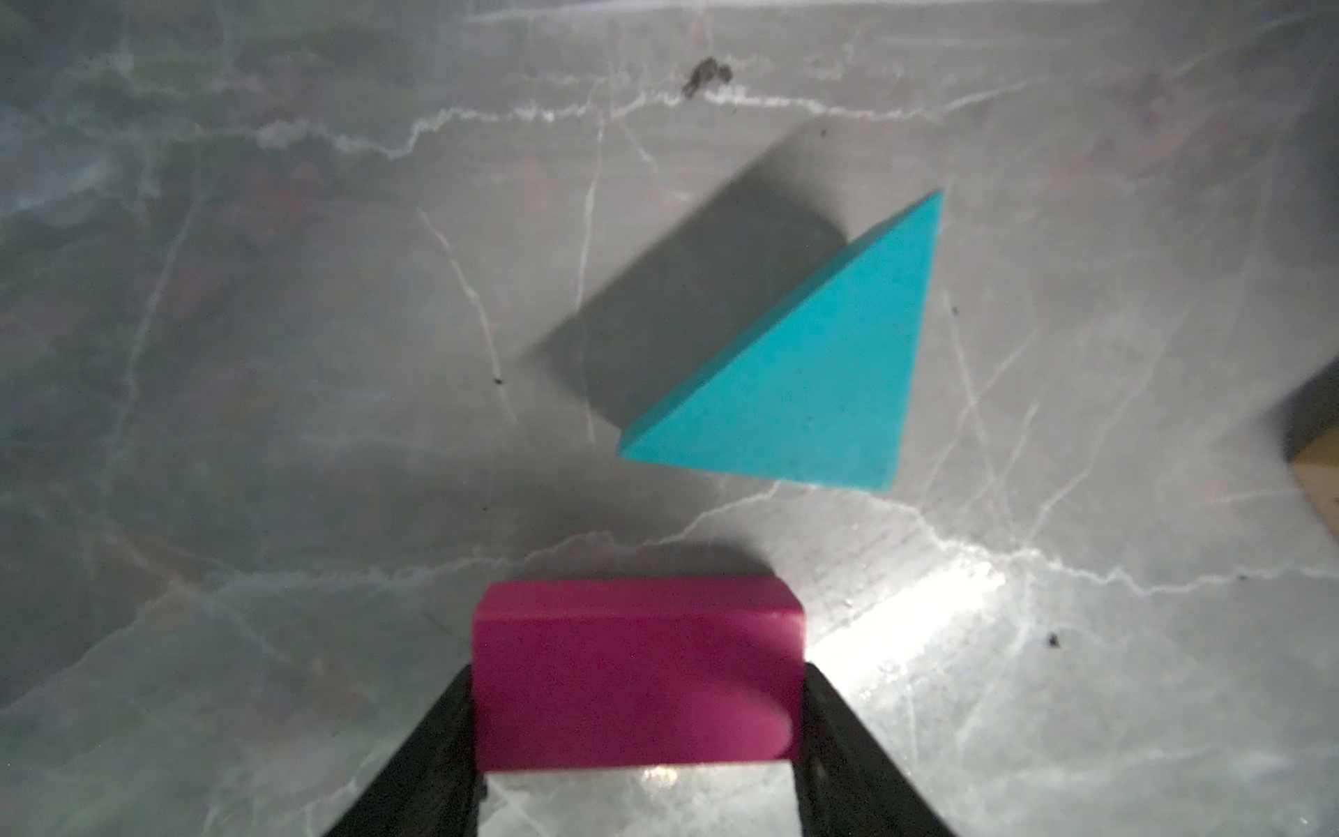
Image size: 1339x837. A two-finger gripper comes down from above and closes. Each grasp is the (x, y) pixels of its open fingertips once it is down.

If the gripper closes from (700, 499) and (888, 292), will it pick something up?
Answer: No

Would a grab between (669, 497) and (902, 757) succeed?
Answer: No

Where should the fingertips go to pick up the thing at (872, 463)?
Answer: [[713, 282], [870, 510]]

